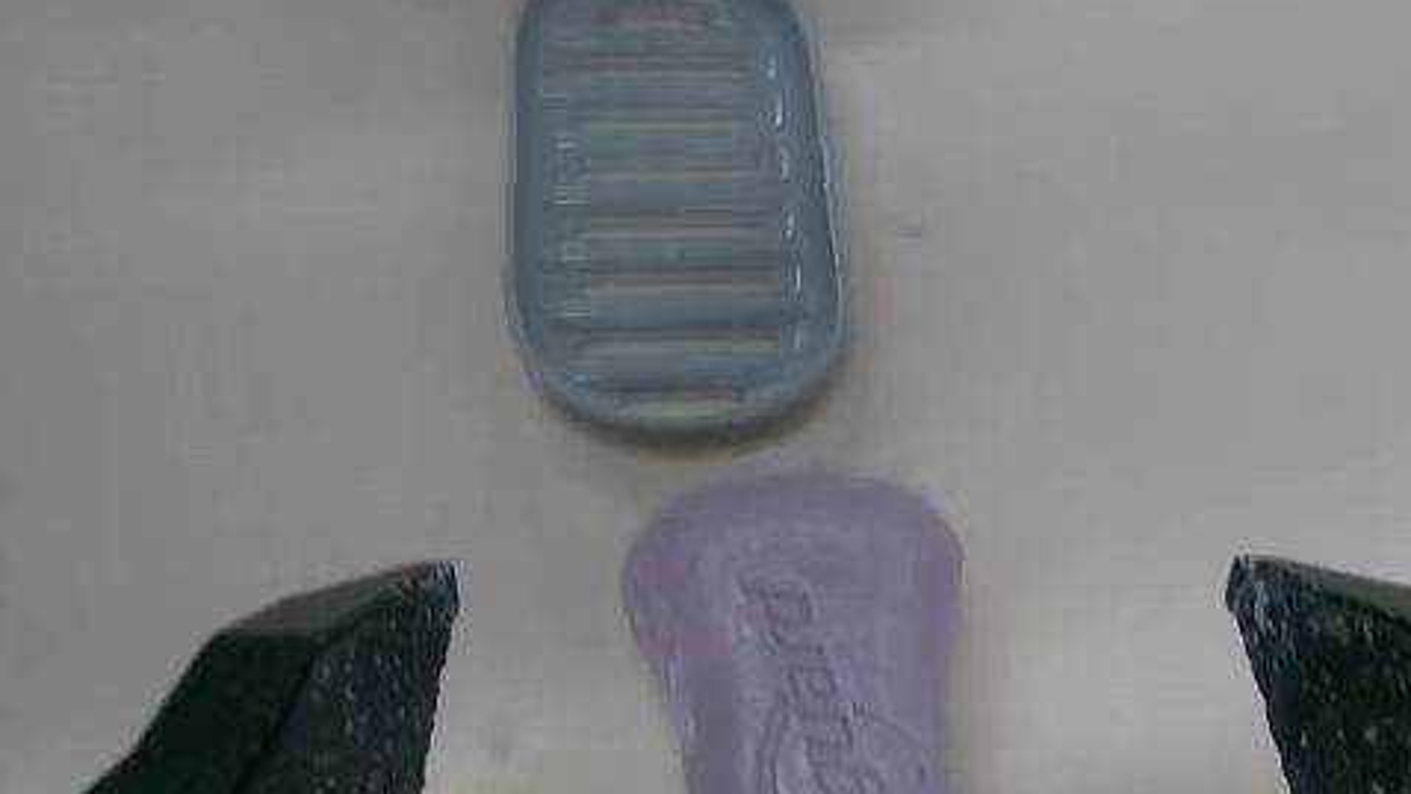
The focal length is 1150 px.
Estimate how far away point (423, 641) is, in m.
0.097
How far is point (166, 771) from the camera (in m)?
0.064
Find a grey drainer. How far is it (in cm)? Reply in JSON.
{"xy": [677, 275], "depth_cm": 18.0}
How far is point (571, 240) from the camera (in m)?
0.180
